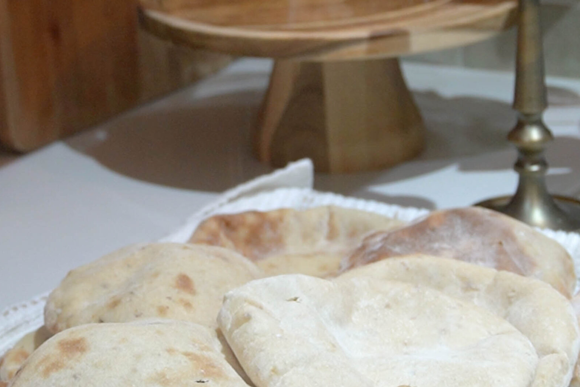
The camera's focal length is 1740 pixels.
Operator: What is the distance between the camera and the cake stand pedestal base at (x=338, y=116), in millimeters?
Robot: 1284 mm
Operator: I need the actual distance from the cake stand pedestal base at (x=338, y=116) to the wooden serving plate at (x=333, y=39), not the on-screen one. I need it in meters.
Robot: 0.110 m
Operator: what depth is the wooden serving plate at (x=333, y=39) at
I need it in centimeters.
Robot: 118.5 cm
